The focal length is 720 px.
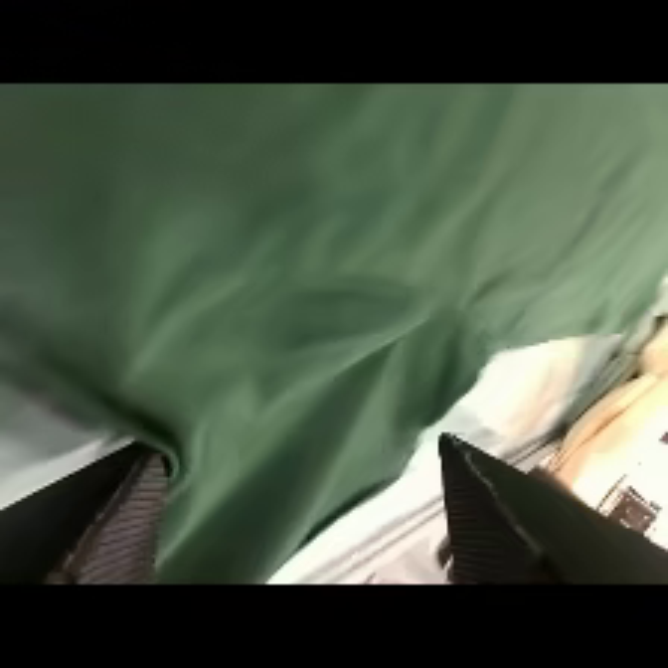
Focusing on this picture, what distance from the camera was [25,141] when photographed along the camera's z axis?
0.10 m

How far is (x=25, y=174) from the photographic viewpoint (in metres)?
0.10
